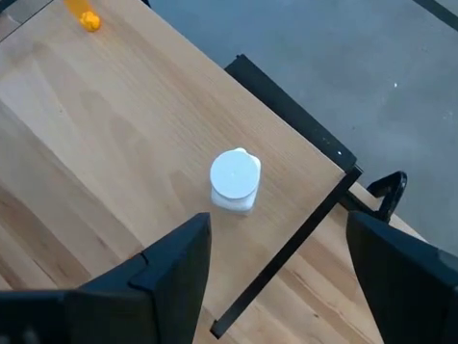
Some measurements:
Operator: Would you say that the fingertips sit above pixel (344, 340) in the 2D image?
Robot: yes
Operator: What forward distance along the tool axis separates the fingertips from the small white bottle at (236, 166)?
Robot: 134 millimeters
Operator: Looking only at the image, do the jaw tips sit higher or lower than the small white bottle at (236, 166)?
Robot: lower
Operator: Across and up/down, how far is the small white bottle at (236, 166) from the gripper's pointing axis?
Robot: 26 millimeters to the left, 26 millimeters down
